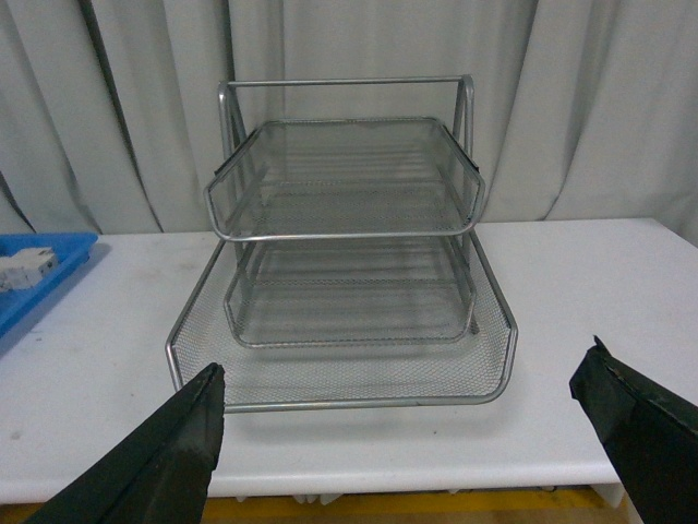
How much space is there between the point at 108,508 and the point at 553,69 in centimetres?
70.7

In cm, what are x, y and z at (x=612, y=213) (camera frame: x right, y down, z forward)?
(44.5, -9.1, 73.0)

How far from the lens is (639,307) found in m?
0.553

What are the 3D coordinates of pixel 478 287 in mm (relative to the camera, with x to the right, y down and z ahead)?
(115, 18, 387)

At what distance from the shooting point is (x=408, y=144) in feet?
2.211

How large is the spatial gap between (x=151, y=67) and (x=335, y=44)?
0.259m

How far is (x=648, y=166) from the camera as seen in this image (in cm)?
67.5

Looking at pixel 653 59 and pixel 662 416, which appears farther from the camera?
pixel 653 59

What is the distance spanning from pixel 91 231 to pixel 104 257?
8.0 cm

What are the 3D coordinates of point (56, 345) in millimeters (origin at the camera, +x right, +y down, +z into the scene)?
(-350, 93, 514)

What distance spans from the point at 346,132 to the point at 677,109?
0.480 m

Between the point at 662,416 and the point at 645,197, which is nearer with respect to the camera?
the point at 662,416

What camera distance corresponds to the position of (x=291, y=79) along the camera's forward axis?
0.616 metres

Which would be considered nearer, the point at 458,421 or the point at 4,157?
the point at 458,421

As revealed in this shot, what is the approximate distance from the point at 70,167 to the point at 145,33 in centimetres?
24.6

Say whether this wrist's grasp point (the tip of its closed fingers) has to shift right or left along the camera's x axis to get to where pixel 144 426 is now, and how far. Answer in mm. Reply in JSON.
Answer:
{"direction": "left", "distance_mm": 45}

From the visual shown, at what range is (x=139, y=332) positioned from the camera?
0.533m

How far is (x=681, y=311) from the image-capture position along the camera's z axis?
0.543 m

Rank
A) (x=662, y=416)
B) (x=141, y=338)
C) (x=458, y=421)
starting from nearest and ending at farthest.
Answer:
(x=662, y=416)
(x=458, y=421)
(x=141, y=338)

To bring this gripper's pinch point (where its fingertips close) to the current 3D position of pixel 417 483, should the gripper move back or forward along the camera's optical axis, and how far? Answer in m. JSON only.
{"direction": "forward", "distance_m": 0.253}

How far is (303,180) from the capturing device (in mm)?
707

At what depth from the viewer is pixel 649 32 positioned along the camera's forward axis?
1.887 ft

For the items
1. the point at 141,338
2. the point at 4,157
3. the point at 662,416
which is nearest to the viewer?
the point at 662,416

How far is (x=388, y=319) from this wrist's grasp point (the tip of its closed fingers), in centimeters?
43.4

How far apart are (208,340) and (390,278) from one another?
28.1 centimetres

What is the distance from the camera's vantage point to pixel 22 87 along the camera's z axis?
1.949 ft

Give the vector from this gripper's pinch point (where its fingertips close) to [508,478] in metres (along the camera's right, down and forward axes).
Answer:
(0.123, 0.151, 0.253)
